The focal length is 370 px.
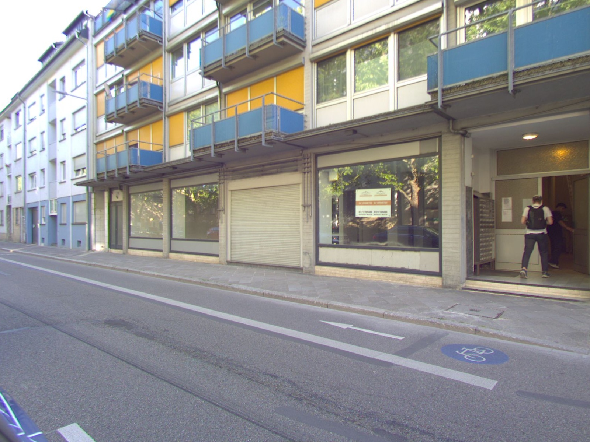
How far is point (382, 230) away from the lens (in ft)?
66.6

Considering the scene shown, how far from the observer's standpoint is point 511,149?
9342 mm

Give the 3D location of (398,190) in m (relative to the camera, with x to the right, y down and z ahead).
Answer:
(4.05, -1.17, 14.36)

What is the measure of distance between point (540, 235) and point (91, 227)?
2167 cm

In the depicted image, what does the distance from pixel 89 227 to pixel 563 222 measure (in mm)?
22501

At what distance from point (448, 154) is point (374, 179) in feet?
26.0

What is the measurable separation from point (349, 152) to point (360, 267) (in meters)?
2.95

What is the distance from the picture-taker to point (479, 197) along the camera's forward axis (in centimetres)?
879

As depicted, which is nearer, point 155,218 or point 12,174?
point 155,218

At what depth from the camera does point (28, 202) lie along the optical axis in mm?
31046

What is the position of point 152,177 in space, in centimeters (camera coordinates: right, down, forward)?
(-640, -191, 1661)

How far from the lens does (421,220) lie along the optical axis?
16.2 meters

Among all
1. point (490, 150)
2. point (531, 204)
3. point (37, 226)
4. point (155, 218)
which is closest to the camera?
point (531, 204)

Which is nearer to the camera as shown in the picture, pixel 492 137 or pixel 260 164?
pixel 492 137

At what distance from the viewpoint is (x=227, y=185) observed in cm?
1309

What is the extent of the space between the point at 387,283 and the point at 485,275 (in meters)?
2.13

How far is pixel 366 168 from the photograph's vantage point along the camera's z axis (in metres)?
10.1

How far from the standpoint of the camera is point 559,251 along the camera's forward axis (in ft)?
31.3

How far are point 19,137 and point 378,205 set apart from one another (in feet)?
120

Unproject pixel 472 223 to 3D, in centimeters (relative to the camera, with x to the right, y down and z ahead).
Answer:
(395, 6, 813)

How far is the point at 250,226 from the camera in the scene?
12327 mm

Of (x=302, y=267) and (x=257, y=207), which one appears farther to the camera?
(x=257, y=207)

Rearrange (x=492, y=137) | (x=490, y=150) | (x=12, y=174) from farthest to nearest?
(x=12, y=174) → (x=490, y=150) → (x=492, y=137)
